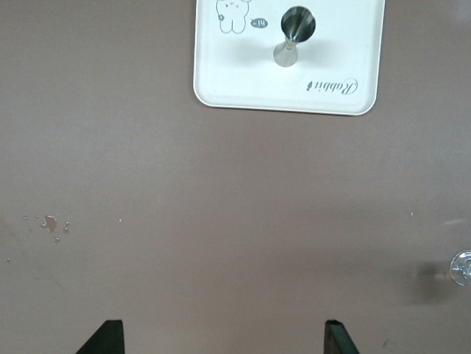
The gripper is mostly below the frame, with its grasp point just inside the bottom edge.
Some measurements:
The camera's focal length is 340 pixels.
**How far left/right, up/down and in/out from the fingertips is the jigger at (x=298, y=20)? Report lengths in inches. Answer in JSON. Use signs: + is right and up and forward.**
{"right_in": 3.2, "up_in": 11.5, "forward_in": 12.4}

